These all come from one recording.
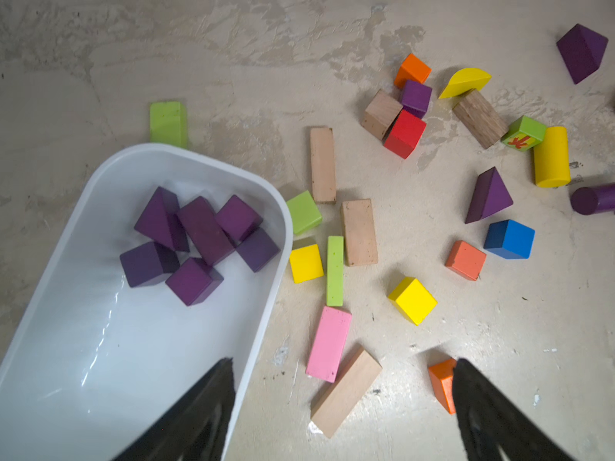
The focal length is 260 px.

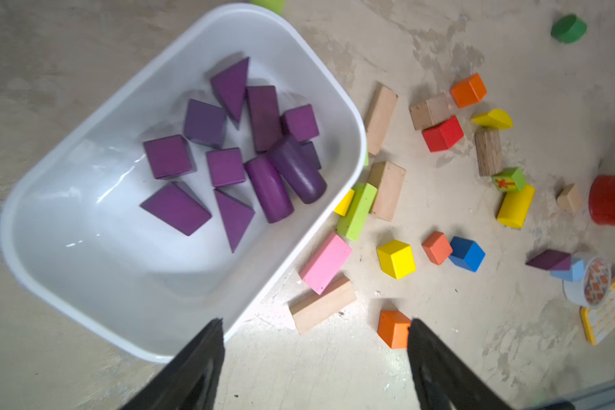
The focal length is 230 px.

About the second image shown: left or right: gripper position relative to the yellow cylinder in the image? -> left
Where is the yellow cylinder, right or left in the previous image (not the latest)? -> right
